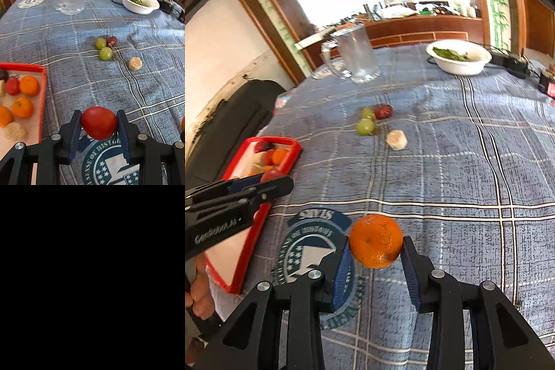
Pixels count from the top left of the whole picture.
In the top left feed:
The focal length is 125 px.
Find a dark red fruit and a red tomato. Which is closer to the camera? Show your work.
Dark red fruit: at (112, 40), depth ≈ 26.9 cm
Red tomato: at (99, 123), depth ≈ 10.3 cm
Depths: 10.3 < 26.9
Closer to the camera: red tomato
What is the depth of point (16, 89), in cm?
17.9
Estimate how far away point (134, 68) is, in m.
0.240
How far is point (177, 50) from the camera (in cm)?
30.8
